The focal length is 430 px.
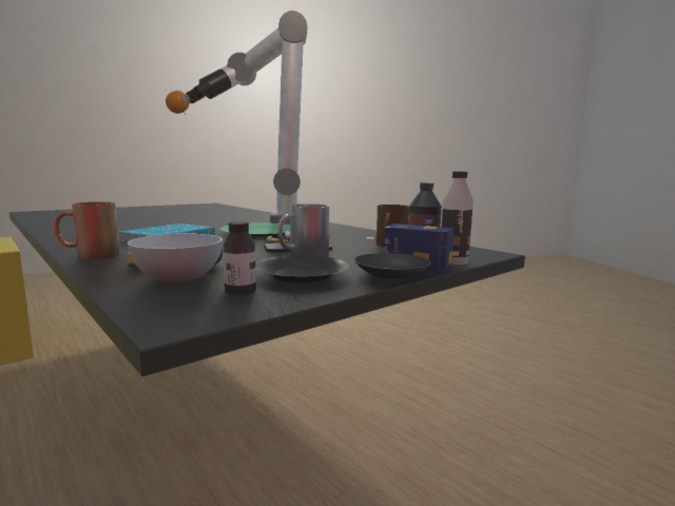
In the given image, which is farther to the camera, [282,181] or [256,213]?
[256,213]

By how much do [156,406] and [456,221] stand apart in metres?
1.200

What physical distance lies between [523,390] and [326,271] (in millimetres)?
1202

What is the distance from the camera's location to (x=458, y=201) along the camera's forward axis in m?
0.852

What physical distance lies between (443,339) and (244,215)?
112.2 centimetres

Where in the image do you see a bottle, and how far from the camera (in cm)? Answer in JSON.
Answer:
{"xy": [239, 260], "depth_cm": 63.5}

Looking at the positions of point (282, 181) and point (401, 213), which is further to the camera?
point (282, 181)

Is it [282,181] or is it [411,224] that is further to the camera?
[282,181]

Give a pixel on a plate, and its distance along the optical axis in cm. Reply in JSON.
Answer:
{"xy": [301, 268], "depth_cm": 80.4}

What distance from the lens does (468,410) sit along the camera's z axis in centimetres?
147.4

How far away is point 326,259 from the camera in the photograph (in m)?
0.826

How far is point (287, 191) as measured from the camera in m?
1.370

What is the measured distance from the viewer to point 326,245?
90.4 cm

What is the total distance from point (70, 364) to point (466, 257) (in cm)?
167.8

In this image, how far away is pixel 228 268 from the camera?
2.100 ft

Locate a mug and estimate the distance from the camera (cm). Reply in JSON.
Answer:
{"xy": [307, 230], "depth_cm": 87.6}

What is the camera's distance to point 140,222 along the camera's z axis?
55.11 inches

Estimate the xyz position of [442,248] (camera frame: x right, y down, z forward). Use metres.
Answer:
(0.199, -0.009, 0.816)

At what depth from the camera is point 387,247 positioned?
2.838 ft

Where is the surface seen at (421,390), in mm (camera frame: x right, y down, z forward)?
(313, 513, 1601)
